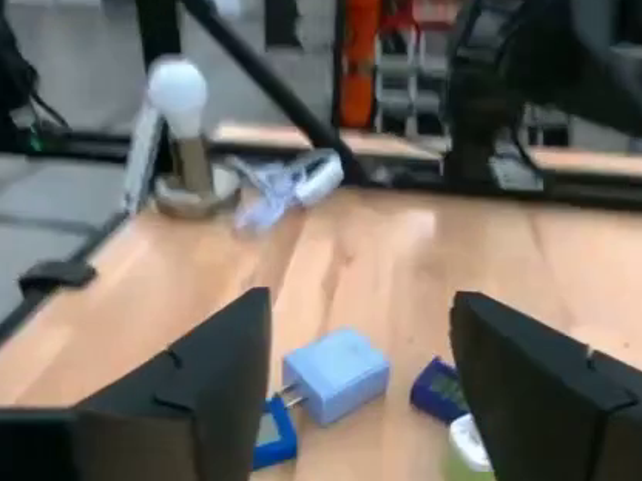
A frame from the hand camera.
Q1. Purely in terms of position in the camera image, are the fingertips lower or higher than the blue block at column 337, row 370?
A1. The fingertips are higher in the camera image.

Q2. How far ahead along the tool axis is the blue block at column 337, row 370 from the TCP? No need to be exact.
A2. 16 centimeters ahead.

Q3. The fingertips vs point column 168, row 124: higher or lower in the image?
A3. In the image, the fingertips appear lower than point column 168, row 124.

